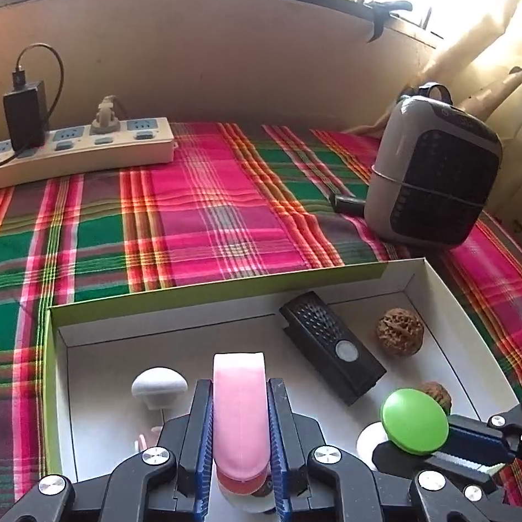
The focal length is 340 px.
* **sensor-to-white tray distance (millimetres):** 170
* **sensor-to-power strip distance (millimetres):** 273
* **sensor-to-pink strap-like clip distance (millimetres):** 102
